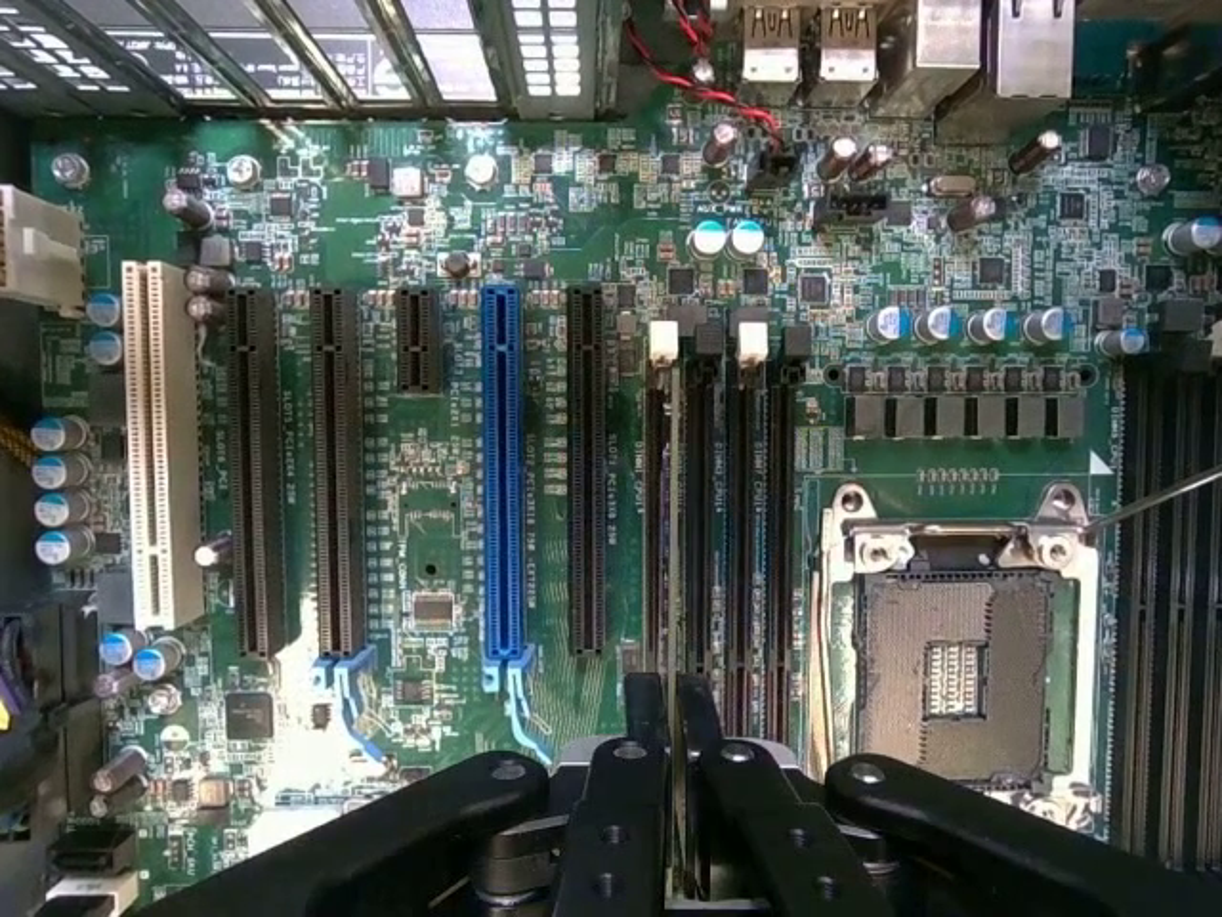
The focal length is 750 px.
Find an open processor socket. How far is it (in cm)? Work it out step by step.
Pixel: (951, 660)
Edge pixels: (810, 657), (1096, 657)
Apparent span = 1096 - 810 = 286 px
True span ≈ 7.7 cm
Distance from the camera = focal length · true span / apparent span = 750 · 7.7 / 286 = 20.2 cm
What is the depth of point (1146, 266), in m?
0.191
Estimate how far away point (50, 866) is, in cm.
18.7
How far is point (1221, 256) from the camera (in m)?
0.191
